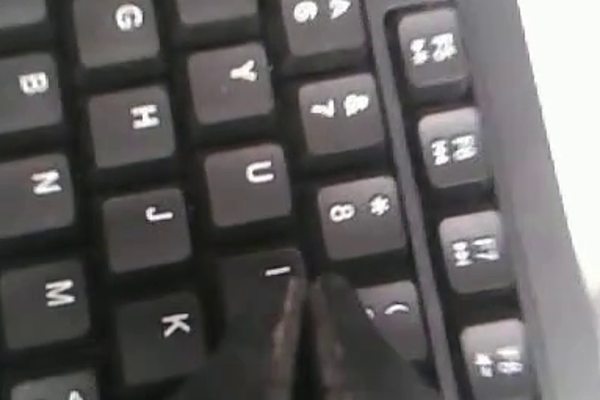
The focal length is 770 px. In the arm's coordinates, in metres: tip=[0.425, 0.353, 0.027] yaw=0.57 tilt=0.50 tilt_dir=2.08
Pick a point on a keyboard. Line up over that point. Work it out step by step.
Keyboard: at (187, 61)
Where the gripper would land: (297, 360)
Offset right in the picture ≈ -0.021 m
Offset up in the picture ≈ 0.054 m
Picture right, in the arm's axes = (cos(yaw), sin(yaw)) = (cos(0.57), sin(0.57)) = (0.842, 0.540)
Picture up, in the arm's axes = (-sin(yaw), cos(yaw)) = (-0.540, 0.842)
Move = offset right × picture right + offset up × picture up = -0.021 × (0.842, 0.540) + 0.054 × (-0.540, 0.842) = (-0.047, 0.034) m
Goal = tip + move = (0.425, 0.353) + (-0.047, 0.034) = (0.378, 0.387) m
Length of the move = √((-0.047)² + 0.034²) = 0.058 m
Already lined up (within 0.02 m)? 0.058 ≥ 0.02, so no
